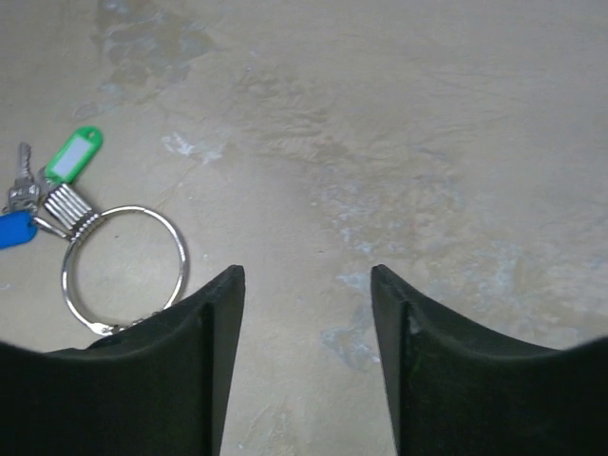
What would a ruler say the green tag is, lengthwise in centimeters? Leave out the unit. 4.8
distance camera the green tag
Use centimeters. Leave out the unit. 26.3
